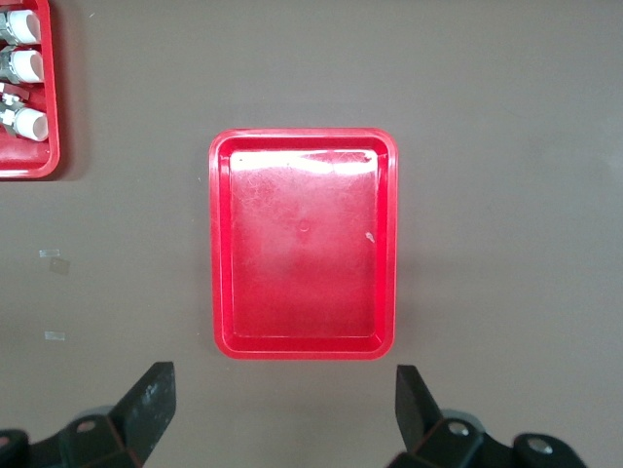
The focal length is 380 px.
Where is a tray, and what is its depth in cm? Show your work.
Pixel: (304, 204)
Edge pixels: (302, 129), (302, 358)
Apparent size = 358 - 129 = 229 px
Physical size ≈ 33.2 cm
Depth = focal length * physical size / apparent size = 380 * 33.2 / 229 = 55.1 cm
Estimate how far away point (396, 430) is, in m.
0.59
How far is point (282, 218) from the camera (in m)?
0.57
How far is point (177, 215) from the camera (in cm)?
56.9
